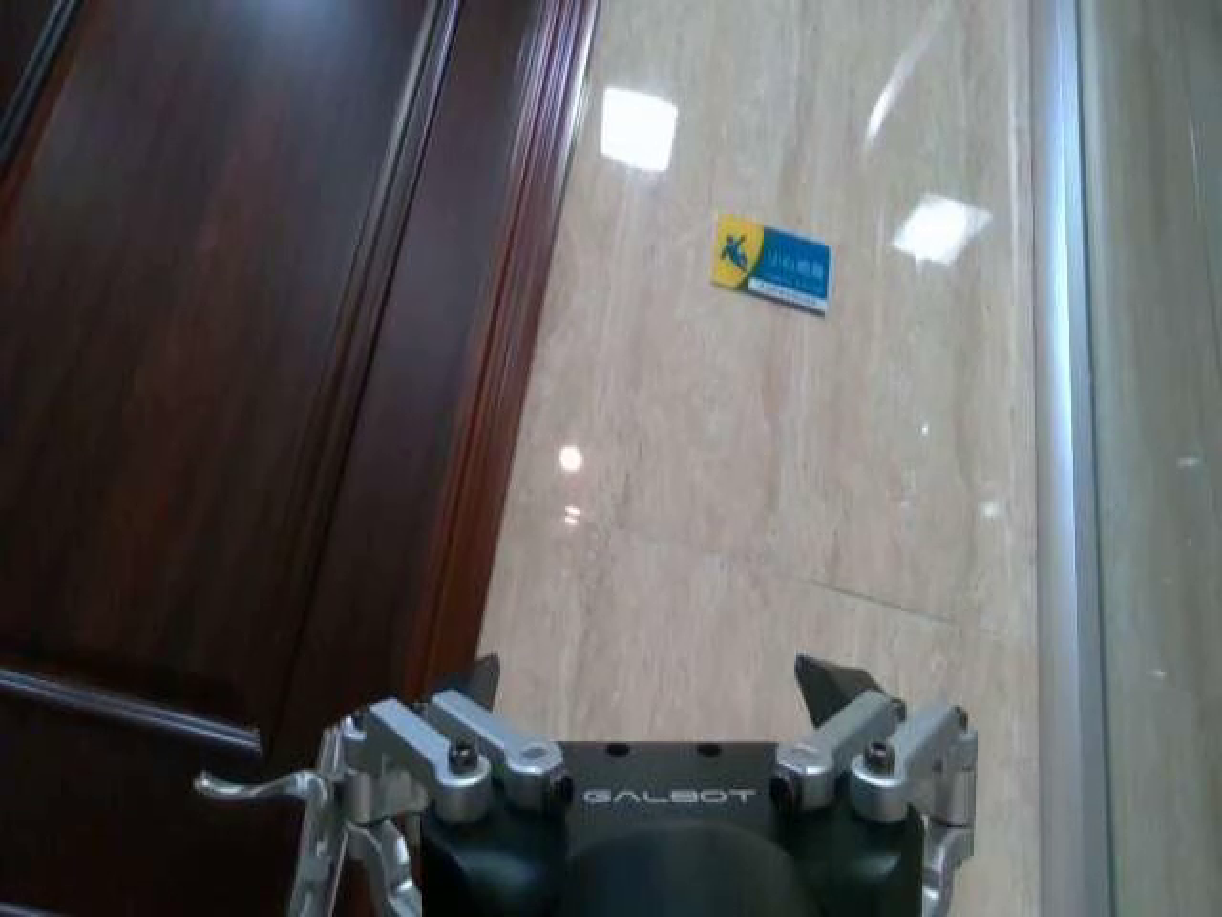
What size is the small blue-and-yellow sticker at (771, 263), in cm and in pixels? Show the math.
Real span ≈ 12.2 cm
Edge pixels: (715, 247), (828, 280)
Apparent span = √((828 − 715)² + (280 − 247)²) = 118 px
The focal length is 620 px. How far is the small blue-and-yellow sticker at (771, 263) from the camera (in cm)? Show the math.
Distance = focal length × real span ÷ apparent span = 620 × 12.2 ÷ 118 = 64.1 cm
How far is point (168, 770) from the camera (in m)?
0.570
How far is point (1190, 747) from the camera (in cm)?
52.4
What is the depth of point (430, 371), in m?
0.682
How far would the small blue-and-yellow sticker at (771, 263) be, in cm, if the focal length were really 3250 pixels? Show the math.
Distance = focal length × real span ÷ apparent span = 3250 × 12.2 ÷ 118 = 336.0 cm
